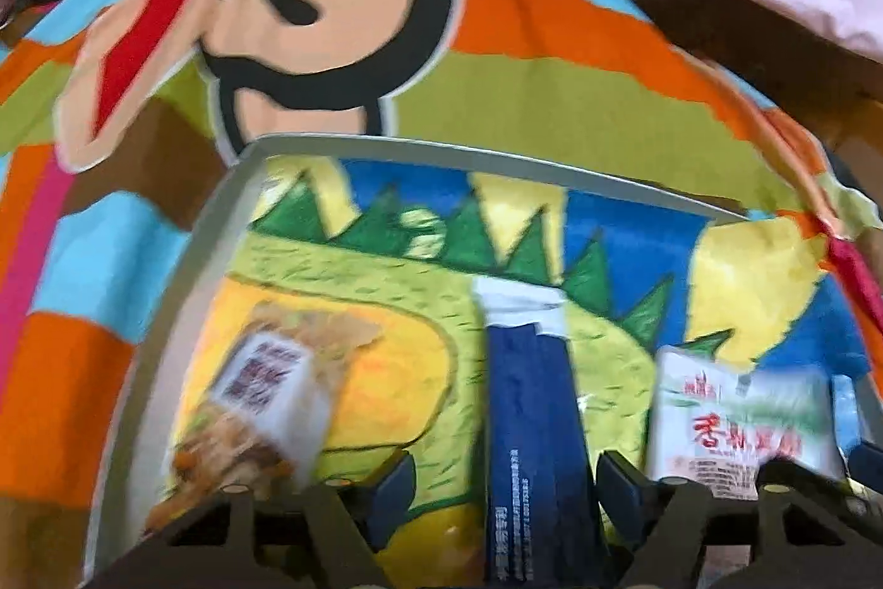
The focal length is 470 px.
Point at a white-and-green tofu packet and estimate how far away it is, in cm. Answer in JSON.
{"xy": [743, 421], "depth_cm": 20.9}
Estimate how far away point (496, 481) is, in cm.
15.2
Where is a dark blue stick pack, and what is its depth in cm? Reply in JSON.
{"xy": [535, 447], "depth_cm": 16.3}
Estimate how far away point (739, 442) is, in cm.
19.9
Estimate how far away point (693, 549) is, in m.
0.071
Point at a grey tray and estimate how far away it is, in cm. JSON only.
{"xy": [187, 263], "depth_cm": 16.4}
